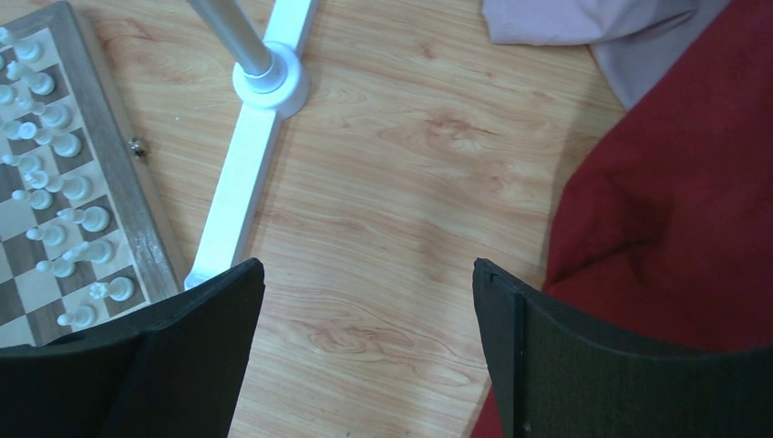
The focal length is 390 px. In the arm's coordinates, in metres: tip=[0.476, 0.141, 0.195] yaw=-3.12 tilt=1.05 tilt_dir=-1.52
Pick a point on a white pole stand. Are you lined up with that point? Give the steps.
White pole stand: at (272, 93)
Spot straight below the gripper: (384, 278)
Offset right in the image ~ -0.088 m
Offset up in the image ~ 0.143 m
Image right, in the arm's axes = (cos(yaw), sin(yaw)) = (cos(-3.12), sin(-3.12)) = (-1.000, -0.022)
Image up, in the arm's axes = (-sin(yaw), cos(yaw)) = (0.022, -1.000)
Move = offset right * image right + offset up * image up = -0.088 * (-1.000, -0.022) + 0.143 * (0.022, -1.000) = (0.091, -0.141) m
Goal = tip + move = (0.476, 0.141) + (0.091, -0.141) = (0.567, 0.000) m
Distance to move = sqrt(0.091**2 + (-0.141)**2) = 0.168 m
Lined up (within 0.02 m)? 0.168 >= 0.02, so no
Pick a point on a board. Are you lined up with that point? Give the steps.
Board: at (41, 296)
Spot straight below the gripper: (384, 278)
Offset right in the image ~ -0.265 m
Offset up in the image ~ -0.015 m
Image right, in the arm's axes = (cos(yaw), sin(yaw)) = (cos(-3.12), sin(-3.12)) = (-1.000, -0.022)
Image up, in the arm's axes = (-sin(yaw), cos(yaw)) = (0.022, -1.000)
Move = offset right * image right + offset up * image up = -0.265 * (-1.000, -0.022) + (-0.015) * (0.022, -1.000) = (0.265, 0.021) m
Goal = tip + move = (0.476, 0.141) + (0.265, 0.021) = (0.741, 0.162) m
Distance to move = sqrt(0.265**2 + 0.021**2) = 0.266 m
Lined up (within 0.02 m)? 0.266 >= 0.02, so no
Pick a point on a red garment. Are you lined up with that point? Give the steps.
Red garment: at (661, 253)
Spot straight below the gripper: (384, 278)
Offset right in the image ~ 0.177 m
Offset up in the image ~ 0.015 m
Image right, in the arm's axes = (cos(yaw), sin(yaw)) = (cos(-3.12), sin(-3.12)) = (-1.000, -0.022)
Image up, in the arm's axes = (-sin(yaw), cos(yaw)) = (0.022, -1.000)
Move = offset right * image right + offset up * image up = 0.177 * (-1.000, -0.022) + 0.015 * (0.022, -1.000) = (-0.177, -0.019) m
Goal = tip + move = (0.476, 0.141) + (-0.177, -0.019) = (0.299, 0.122) m
Distance to move = sqrt((-0.177)**2 + (-0.019)**2) = 0.178 m
Lined up (within 0.02 m)? 0.178 >= 0.02, so no
